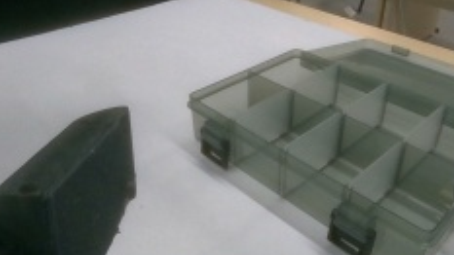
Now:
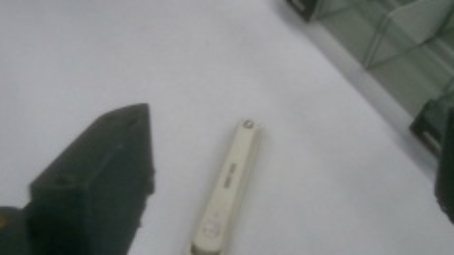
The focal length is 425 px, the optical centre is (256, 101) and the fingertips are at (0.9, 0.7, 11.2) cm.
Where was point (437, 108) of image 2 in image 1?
[341, 215]
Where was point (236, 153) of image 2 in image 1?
out of view
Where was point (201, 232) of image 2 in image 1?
out of view
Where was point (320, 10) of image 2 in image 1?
[235, 157]
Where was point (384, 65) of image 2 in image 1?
[298, 190]
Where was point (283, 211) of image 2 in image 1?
out of view
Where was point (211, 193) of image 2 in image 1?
out of view
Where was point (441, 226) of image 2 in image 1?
out of view
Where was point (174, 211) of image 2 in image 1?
out of view
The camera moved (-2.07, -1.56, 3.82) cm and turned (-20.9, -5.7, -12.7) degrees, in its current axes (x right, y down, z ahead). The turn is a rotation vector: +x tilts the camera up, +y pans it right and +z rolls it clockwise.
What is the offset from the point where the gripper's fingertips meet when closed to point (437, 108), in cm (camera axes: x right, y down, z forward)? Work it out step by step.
In image 1: (341, 215)
Lens distortion: small
Corrected for the turn = (341, 215) rotated by (20.9, 5.7, 12.7) degrees = (372, 79)
Disparity in x = 372 - 437 = -65 px
Pixels from centre = 372 - 256 = 116 px
Depth = (focal length * move right - pixels from centre * move ahead) / disparity = (425 * (-2.07) - 116 * 3.82) / (-65) = (-879.75 - 443.12) / (-65) = -1322.87 / (-65) = 20.4 cm
Right of the camera = (x - centre x) * depth / focal length = (437 - 256) * 20.4 / 425 = 8.7 cm
Down from the camera = (y - centre y) * depth / focal length = (108 - 101) * 20.4 / 425 = 0.3 cm
From the fingertips = (right, down, depth) - fingertips = (8.7, 0.3, 20.4) - (0.9, 0.7, 11.2) = (7.8, -0.4, 9.2) cm
Is that point where the fingertips would close? no
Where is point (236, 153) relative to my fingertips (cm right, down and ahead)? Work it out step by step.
In image 1: out of view, so can't triangulate
Depth ~ 19.2 cm
Right of the camera = (x - centre x) * depth / focal length = (236 - 256) * 19.2 / 425 = -0.9 cm
Down from the camera = (y - centre y) * depth / focal length = (153 - 101) * 19.2 / 425 = 2.3 cm
From the fingertips = (right, down, depth) - fingertips = (-0.9, 2.3, 19.2) - (0.9, 0.7, 11.2) = (-1.8, 1.6, 8.0) cm
Is that point where the fingertips would close? no
